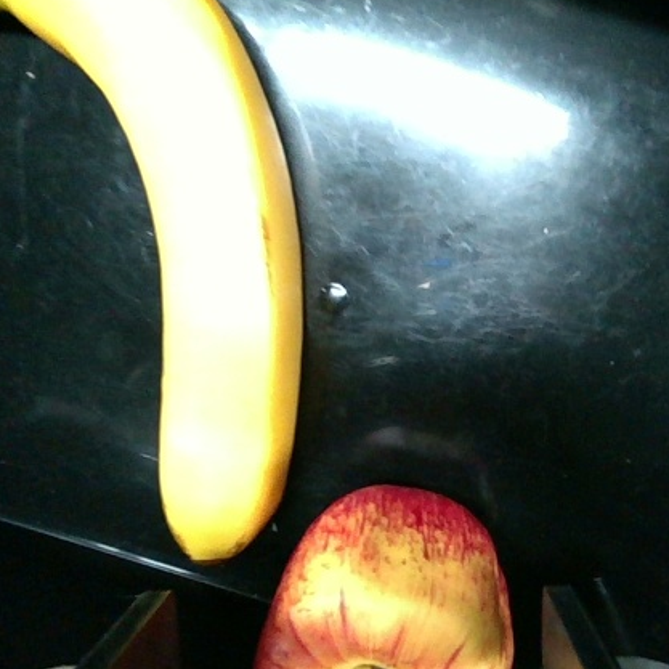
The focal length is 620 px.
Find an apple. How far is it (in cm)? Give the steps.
Pixel: (385, 642)
Edge pixels: (268, 616), (509, 616)
Apparent span = 509 - 268 = 241 px
Actual span ≈ 6.1 cm
Depth = focal length × actual span / apparent span = 620 × 6.1 / 241 = 15.7 cm
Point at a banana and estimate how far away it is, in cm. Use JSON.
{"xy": [153, 39], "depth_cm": 14.7}
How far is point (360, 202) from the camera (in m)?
0.187
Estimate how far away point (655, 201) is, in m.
0.181
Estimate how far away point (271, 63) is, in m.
0.181
